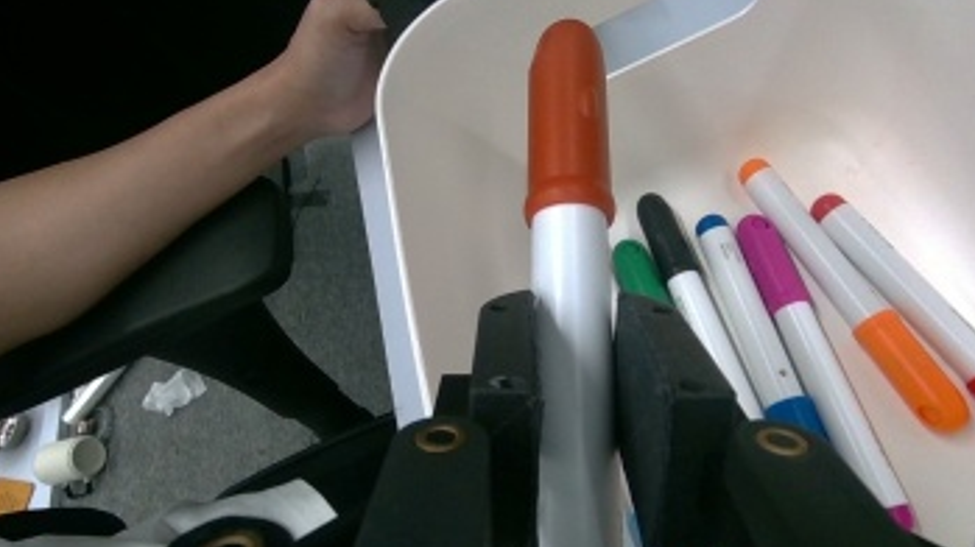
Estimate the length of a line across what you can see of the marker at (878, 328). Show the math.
True size ≈ 13.3 cm
Edges: (748, 162), (956, 428)
Size in the image = sqrt((956 - 748)^2 + (428 - 162)^2) = 338 px
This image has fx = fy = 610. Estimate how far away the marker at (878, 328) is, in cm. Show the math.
Distance from the camera = focal length * true size / size in the image = 610 * 13.3 / 338 = 24.0 cm
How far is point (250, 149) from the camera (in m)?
0.348
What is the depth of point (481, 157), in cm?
23.5
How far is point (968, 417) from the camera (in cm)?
21.1
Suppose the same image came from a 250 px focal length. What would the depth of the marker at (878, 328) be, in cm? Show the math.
Distance from the camera = focal length * true size / size in the image = 250 * 13.3 / 338 = 9.8 cm
